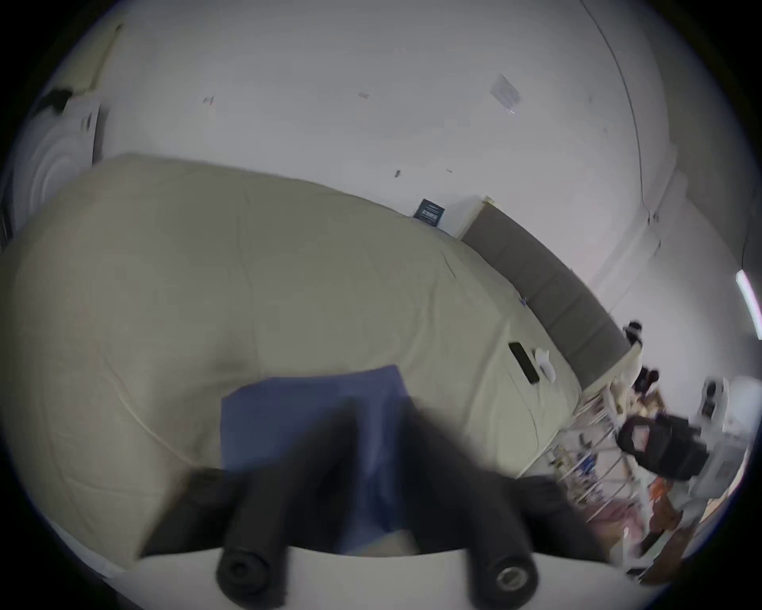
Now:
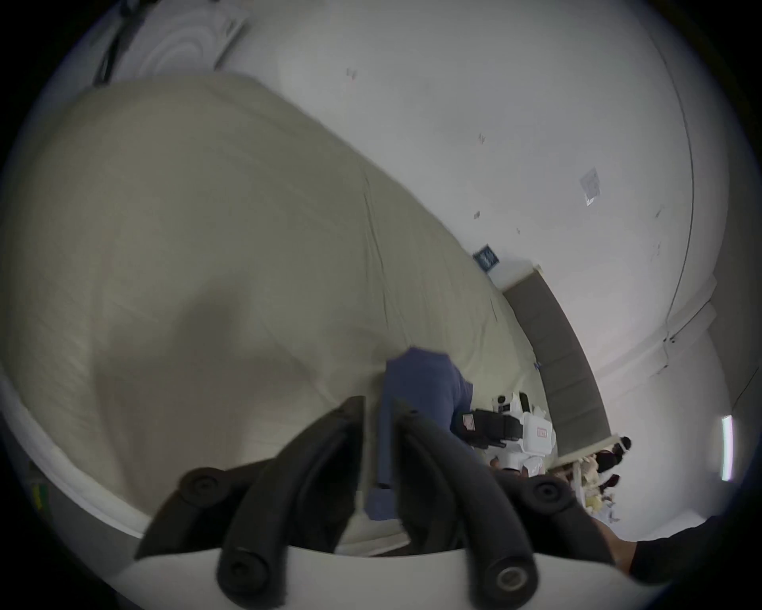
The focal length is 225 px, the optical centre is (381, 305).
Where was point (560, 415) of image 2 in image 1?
[570, 345]
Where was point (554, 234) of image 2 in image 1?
[489, 159]
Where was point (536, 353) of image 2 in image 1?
[519, 287]
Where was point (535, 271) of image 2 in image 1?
[486, 203]
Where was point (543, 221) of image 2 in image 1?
[471, 151]
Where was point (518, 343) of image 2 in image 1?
[492, 286]
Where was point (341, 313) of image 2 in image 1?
[204, 375]
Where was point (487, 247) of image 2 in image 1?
[425, 201]
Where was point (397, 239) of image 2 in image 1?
[283, 251]
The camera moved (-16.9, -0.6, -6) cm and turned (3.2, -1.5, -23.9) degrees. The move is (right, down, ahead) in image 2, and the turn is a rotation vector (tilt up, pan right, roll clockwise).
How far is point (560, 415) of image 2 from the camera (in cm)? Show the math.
Match in image 1: (570, 345)
Lens distortion: too large to triangulate
Depth by eye ≈ 76.3 cm
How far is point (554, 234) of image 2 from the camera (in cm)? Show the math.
Match in image 1: (489, 159)
Lens distortion: too large to triangulate
Depth by eye ≈ 116.2 cm
